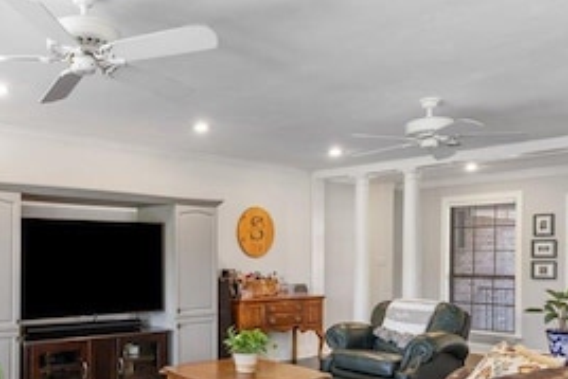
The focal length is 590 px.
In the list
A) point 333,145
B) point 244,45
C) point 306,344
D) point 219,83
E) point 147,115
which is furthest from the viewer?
point 306,344

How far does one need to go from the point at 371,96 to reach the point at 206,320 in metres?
2.66

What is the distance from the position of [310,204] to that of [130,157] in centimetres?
292

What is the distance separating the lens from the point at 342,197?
8.94 metres

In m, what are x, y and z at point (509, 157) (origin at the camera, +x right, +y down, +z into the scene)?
(2.20, -0.26, 6.73)

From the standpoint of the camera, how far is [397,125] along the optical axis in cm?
590

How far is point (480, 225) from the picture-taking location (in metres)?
9.06

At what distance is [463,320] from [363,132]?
198cm

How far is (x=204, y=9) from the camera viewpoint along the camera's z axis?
3015mm

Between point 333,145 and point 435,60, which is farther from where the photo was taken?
point 333,145

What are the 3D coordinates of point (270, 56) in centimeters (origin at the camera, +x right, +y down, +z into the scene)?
(-12, -78, 378)

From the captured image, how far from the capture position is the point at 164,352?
5481 mm

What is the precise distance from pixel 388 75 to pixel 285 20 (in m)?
1.25

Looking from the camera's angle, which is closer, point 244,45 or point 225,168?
point 244,45

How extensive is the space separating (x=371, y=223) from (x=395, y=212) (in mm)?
743

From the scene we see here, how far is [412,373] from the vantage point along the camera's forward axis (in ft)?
16.2

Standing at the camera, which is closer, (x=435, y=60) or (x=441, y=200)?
(x=435, y=60)

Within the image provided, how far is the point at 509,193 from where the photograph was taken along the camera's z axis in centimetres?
877

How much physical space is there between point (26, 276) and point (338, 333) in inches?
119

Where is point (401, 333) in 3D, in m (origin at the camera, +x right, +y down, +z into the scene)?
(1.06, 1.37, 5.73)

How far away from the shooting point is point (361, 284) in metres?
7.77

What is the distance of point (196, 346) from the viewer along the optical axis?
5748 mm

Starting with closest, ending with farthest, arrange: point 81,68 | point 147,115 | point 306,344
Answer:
point 81,68 → point 147,115 → point 306,344
